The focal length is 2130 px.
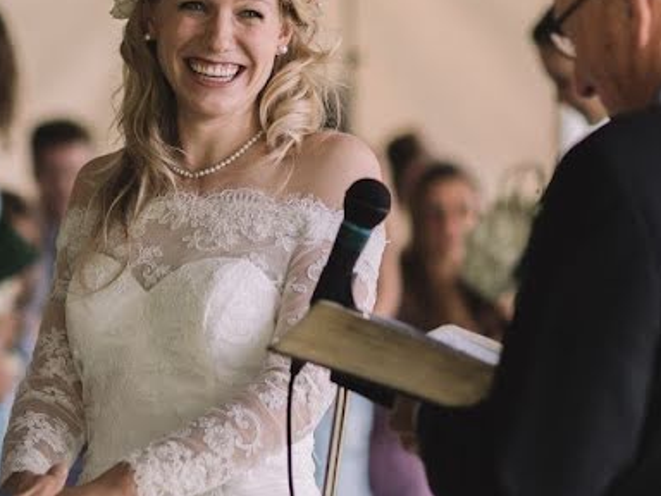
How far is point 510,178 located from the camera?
32.0ft

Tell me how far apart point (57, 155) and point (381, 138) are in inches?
109

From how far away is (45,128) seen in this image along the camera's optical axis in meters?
7.75

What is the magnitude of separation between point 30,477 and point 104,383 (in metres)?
0.26

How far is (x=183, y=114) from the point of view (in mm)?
3600

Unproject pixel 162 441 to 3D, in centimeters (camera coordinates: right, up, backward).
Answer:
(-26, -30, -330)

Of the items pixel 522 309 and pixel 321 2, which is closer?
pixel 522 309

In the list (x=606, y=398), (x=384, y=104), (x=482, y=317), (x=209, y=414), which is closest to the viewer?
(x=606, y=398)

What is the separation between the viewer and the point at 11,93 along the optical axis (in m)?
5.65

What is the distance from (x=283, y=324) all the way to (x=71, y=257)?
0.43 m

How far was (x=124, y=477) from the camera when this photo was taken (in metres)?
3.26

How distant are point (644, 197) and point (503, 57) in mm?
7894

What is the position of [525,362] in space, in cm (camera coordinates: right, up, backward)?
(22, -13, -245)

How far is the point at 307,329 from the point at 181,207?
3.28 feet

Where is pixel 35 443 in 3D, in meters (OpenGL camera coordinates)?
(-0.48, -0.32, -3.43)

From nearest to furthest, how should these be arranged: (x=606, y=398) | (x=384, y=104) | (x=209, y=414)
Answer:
(x=606, y=398), (x=209, y=414), (x=384, y=104)

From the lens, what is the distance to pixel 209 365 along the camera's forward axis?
3397 mm

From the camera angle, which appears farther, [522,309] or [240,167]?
[240,167]

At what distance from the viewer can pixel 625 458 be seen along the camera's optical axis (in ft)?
8.05

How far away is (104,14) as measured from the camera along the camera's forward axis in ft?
32.6

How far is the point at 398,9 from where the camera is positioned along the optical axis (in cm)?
1021

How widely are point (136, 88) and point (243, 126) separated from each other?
0.21 meters

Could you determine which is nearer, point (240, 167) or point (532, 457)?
point (532, 457)
